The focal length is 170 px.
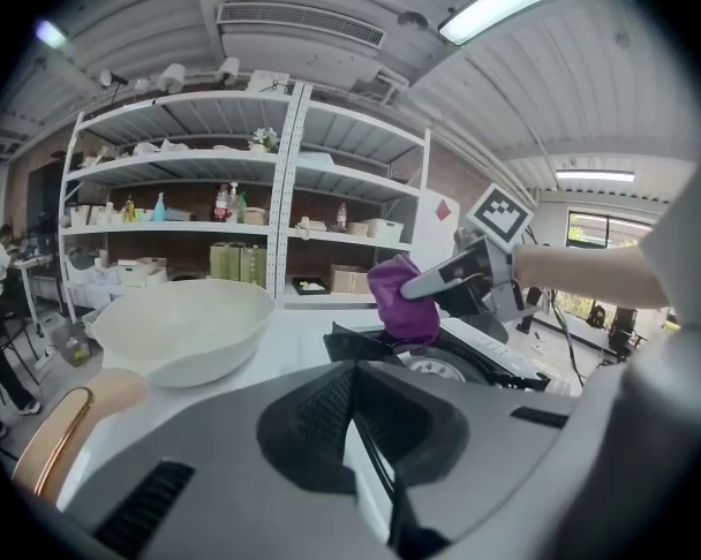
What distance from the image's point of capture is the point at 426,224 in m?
1.364

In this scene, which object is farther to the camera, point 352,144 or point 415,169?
point 415,169

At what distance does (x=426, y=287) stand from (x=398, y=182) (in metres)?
1.180

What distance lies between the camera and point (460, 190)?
86.59 inches

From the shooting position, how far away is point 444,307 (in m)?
0.247

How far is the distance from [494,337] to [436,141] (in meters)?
2.526

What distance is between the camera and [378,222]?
1.217 metres

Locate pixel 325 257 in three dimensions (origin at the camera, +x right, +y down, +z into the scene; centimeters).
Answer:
(-25.3, -23.0, 175.4)

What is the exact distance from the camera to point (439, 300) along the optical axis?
24.6 centimetres

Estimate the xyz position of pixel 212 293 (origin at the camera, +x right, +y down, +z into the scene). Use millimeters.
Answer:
(-328, 32, 352)

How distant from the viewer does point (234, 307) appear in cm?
35.8

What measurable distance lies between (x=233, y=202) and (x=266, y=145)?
1.335 ft

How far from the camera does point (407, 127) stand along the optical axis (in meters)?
1.692

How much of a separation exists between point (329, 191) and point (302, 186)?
0.260 meters

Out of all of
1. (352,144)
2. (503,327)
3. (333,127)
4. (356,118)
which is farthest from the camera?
(352,144)

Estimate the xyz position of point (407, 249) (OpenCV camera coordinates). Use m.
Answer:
(0.442, -0.237, 1.301)

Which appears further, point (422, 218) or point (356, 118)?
point (422, 218)

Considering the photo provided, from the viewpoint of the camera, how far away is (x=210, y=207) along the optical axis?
827mm

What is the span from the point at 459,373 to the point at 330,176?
130.8 cm

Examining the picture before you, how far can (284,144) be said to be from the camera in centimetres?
82.2

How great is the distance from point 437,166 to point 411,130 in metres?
0.596

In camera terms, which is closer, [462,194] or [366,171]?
[366,171]

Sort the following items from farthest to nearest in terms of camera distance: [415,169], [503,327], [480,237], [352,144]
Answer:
[415,169] > [352,144] > [503,327] > [480,237]
